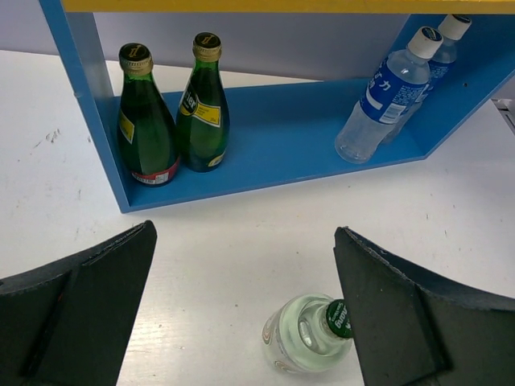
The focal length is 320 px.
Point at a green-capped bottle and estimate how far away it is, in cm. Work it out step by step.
Pixel: (149, 153)
Edges: (118, 117), (168, 111)
Apparent size = sqrt((168 - 118)^2 + (117 - 111)^2) = 50 px
Actual size ≈ 5.2 cm
Distance = focal length * actual size / apparent size = 320 * 5.2 / 50 = 33.3 cm
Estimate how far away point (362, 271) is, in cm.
11.0
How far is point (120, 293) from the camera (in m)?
0.113
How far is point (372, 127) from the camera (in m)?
0.439
